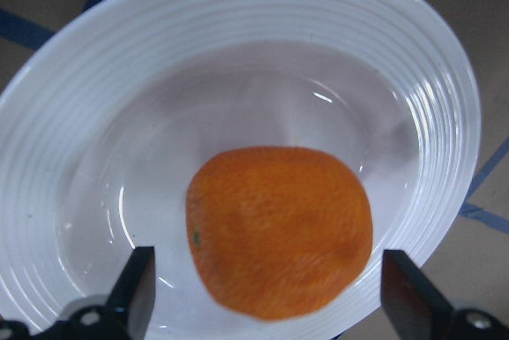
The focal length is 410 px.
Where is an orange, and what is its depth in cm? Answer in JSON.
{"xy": [278, 216], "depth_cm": 15.9}
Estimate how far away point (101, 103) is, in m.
0.149
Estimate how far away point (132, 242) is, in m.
0.206
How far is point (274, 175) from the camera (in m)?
0.166
